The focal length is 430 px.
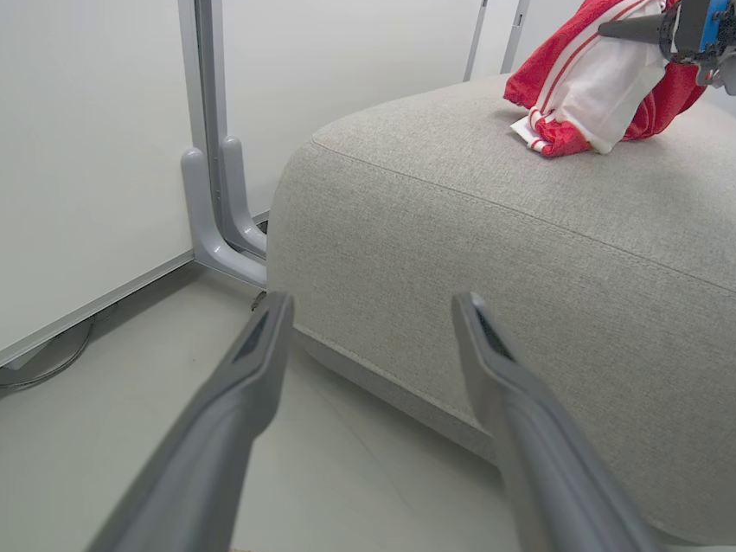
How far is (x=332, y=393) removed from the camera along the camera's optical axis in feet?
1.936

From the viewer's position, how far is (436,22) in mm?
1115

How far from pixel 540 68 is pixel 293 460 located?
508 mm

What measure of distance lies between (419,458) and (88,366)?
46.4 cm

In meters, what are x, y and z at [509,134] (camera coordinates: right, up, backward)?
(0.142, 0.142, -0.416)

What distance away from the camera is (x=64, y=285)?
20.87 inches

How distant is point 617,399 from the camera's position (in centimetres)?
31.9

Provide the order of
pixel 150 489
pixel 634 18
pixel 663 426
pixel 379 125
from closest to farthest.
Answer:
pixel 150 489 < pixel 663 426 < pixel 634 18 < pixel 379 125

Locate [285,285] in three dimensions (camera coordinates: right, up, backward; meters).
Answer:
(-0.095, -0.011, -0.499)

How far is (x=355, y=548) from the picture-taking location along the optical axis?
42.9 centimetres

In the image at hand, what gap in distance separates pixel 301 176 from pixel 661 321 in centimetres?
34.3

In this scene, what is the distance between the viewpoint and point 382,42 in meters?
0.938

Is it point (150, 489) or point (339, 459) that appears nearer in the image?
point (150, 489)

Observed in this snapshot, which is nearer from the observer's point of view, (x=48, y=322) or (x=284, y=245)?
(x=284, y=245)

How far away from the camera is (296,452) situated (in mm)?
513

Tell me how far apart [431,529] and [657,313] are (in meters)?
0.327

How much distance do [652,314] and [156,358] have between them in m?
0.605

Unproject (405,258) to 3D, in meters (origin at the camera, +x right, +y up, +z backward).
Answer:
(0.034, 0.016, -0.382)

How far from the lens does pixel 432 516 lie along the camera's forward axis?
462mm

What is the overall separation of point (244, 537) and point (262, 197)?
22.18 inches

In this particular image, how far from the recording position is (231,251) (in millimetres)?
709

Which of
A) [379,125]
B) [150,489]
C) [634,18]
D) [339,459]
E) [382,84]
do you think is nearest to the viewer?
[150,489]

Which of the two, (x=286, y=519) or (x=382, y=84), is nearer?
(x=286, y=519)
